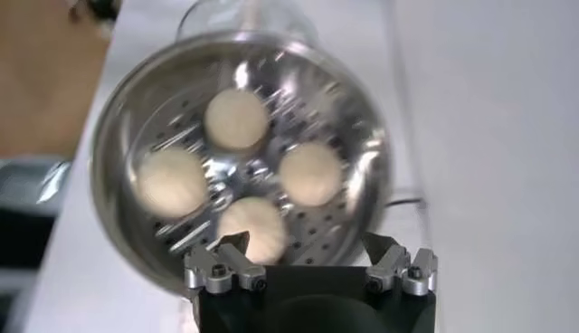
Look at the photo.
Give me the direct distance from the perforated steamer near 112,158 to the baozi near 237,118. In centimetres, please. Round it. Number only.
14
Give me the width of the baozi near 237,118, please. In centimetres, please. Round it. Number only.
8
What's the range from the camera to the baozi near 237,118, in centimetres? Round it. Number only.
35
